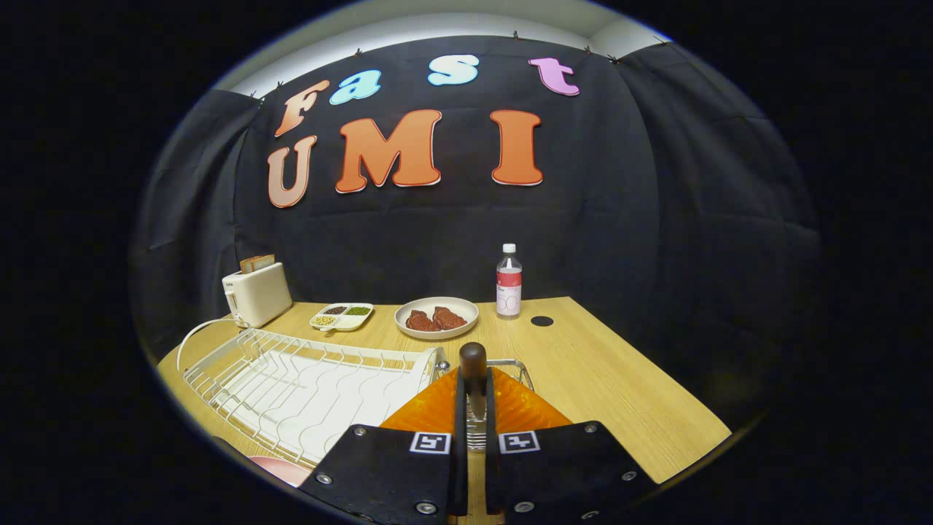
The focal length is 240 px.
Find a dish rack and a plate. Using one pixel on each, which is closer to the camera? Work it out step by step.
Dish rack: at (289, 387), depth ≈ 23.7 cm
Plate: at (461, 307), depth ≈ 57.0 cm
Compare the depths: 23.7 < 57.0
Closer: dish rack
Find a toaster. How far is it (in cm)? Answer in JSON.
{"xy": [270, 300], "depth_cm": 45.9}
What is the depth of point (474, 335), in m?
0.456
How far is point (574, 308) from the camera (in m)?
0.561
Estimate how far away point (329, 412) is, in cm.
21.1
